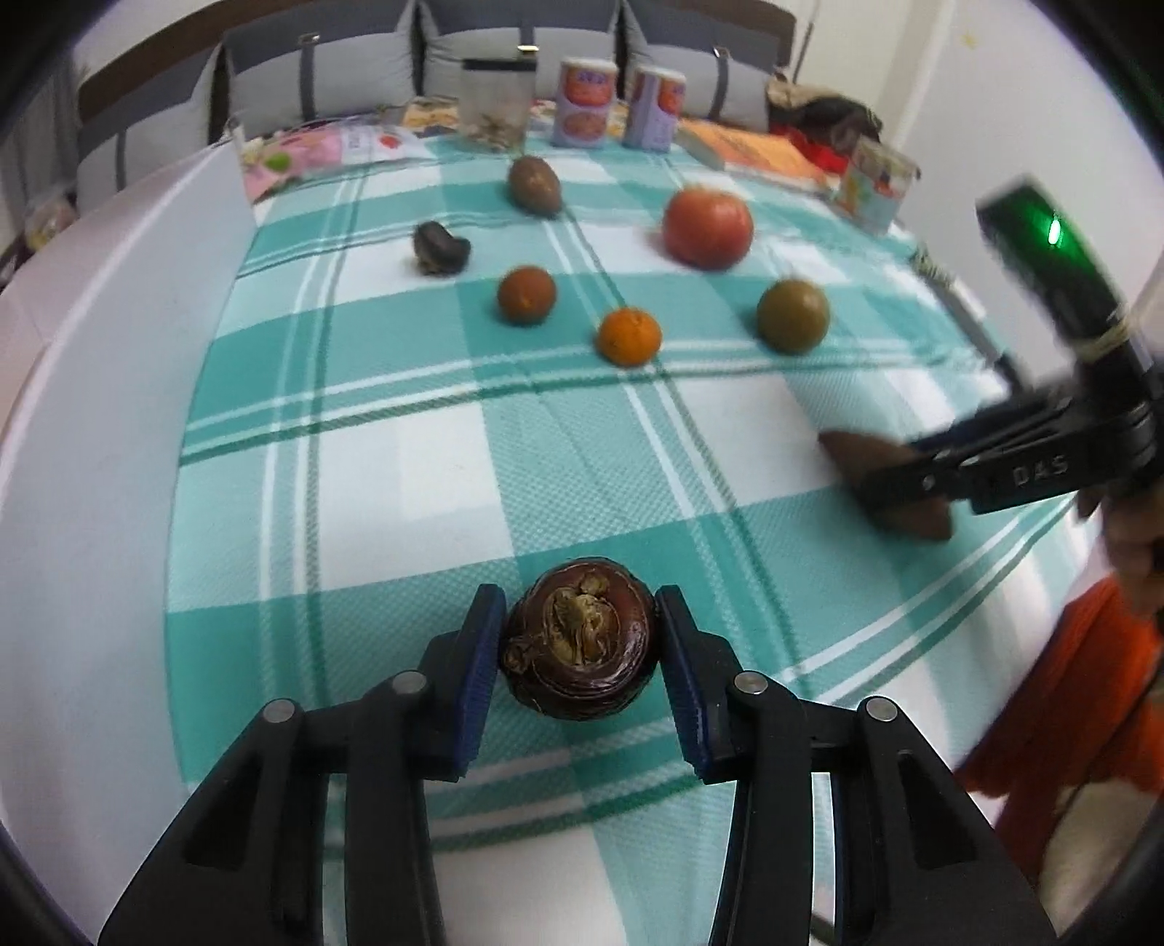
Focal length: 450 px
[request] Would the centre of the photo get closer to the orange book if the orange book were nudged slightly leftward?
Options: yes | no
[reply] yes
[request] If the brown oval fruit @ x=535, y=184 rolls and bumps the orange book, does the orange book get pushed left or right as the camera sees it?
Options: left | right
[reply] right
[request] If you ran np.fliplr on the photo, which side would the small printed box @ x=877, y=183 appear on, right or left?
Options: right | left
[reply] left
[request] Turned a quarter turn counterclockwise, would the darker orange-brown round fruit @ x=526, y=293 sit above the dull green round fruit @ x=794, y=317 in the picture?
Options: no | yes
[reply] no
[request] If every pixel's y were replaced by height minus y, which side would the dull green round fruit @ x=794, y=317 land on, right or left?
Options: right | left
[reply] right
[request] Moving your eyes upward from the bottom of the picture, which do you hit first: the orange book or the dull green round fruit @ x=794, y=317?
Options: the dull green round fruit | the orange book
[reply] the dull green round fruit
